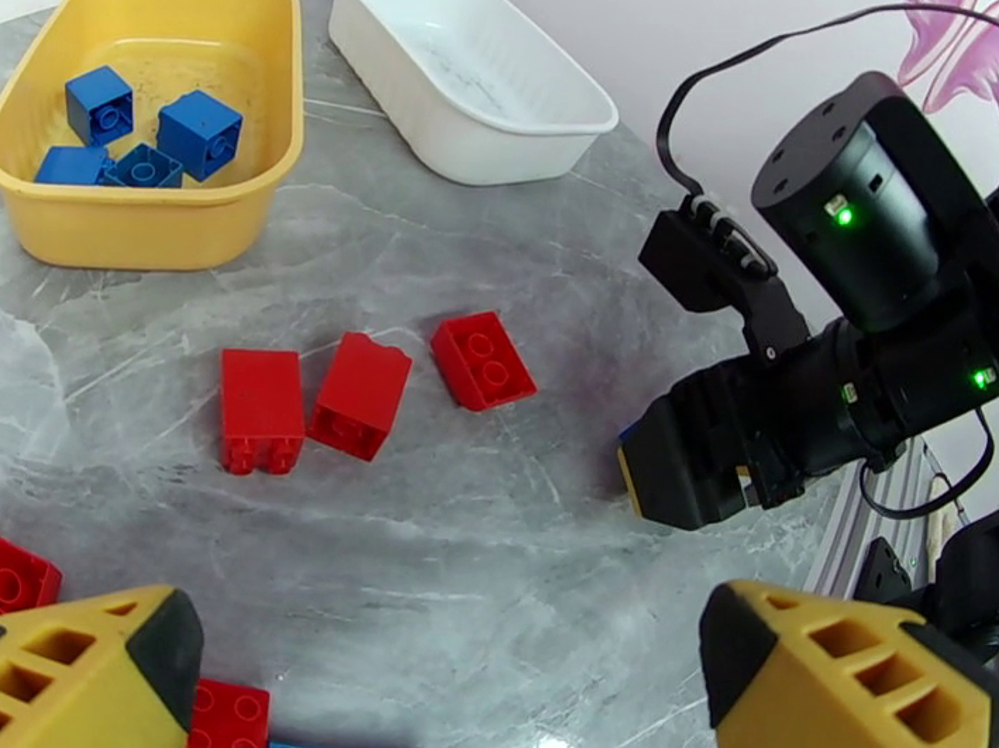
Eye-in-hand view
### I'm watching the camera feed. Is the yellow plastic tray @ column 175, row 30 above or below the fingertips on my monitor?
Above

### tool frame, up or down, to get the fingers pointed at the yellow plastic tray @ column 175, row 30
Up

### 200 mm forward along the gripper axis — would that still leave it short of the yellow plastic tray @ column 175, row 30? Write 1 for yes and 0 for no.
1

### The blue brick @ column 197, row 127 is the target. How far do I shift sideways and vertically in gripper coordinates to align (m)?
Left 0.137 m, up 0.053 m

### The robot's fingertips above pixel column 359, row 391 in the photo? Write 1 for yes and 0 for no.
0

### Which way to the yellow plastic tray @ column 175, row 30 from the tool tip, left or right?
Left

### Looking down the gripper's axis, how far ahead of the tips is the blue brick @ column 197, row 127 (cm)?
24.1 cm

